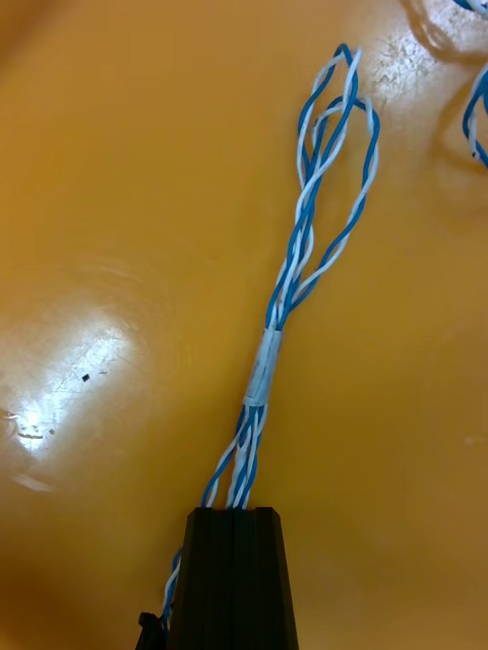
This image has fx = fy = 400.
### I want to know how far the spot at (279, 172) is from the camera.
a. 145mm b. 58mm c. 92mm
c.

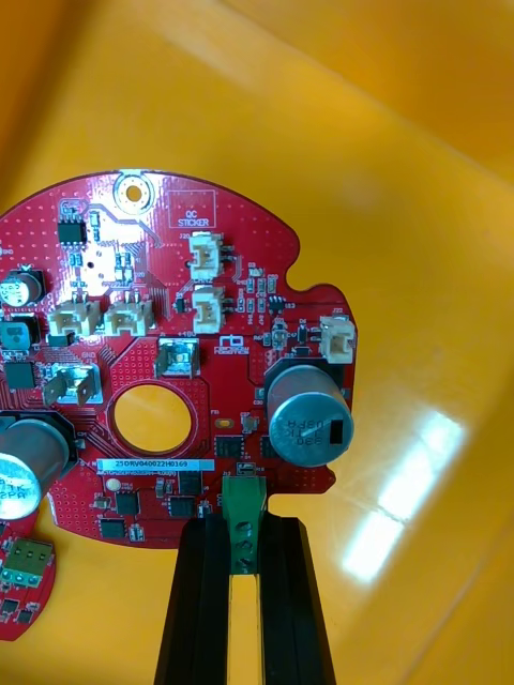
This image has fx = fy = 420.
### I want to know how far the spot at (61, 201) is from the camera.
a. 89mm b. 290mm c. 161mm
a.

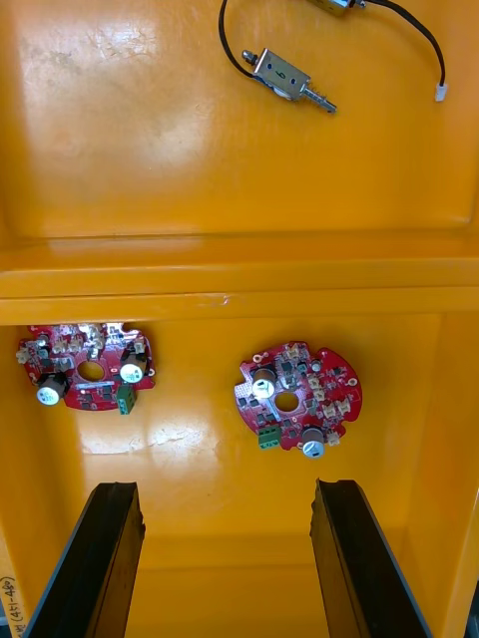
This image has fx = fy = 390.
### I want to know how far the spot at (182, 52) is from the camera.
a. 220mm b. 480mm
a.

